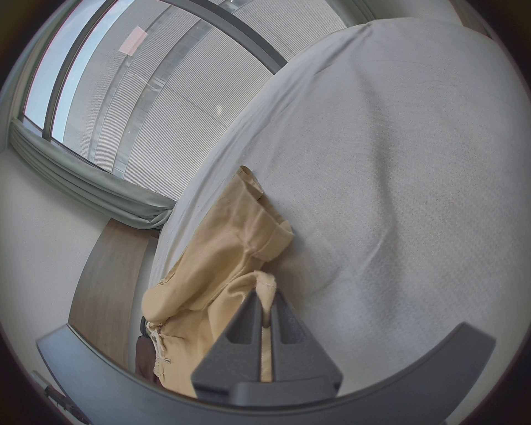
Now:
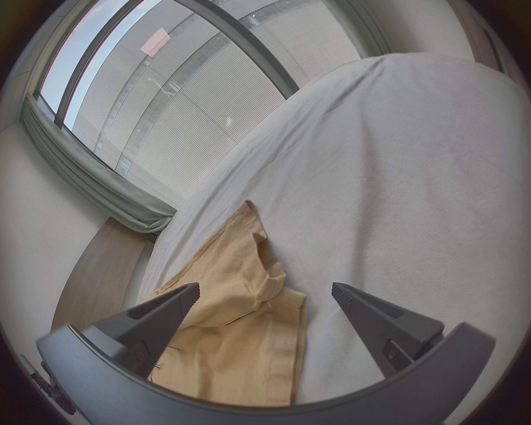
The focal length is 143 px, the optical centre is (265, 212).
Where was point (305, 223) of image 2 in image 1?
[309, 170]
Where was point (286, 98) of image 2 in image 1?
[274, 73]
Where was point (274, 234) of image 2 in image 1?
[275, 191]
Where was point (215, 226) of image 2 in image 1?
[212, 203]
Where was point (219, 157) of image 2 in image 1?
[212, 142]
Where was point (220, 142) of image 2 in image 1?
[212, 127]
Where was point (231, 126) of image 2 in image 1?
[222, 113]
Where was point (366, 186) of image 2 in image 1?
[373, 120]
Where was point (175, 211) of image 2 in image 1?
[174, 202]
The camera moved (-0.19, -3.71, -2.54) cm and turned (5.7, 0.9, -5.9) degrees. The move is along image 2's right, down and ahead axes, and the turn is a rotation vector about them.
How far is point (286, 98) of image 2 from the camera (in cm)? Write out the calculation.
Match in image 1: (274, 73)
Lens distortion: too large to triangulate
Estimated depth ~ 88.5 cm
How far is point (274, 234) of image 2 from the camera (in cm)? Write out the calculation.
Match in image 1: (275, 191)
Lens distortion: small
Without the rotation = (275, 191) rotated by (-5.7, -0.9, 5.9) degrees = (274, 206)
Disparity in y = 206 - 234 = -28 px
Pixels from centre = 206 - 212 = -6 px
Depth = (focal length * move down - pixels from centre * move ahead) / disparity = (143 * (-3.71) - (-6) * (-2.54)) / (-28) = (-530.53 - 15.24) / (-28) = -545.77 / (-28) = 19.5 cm
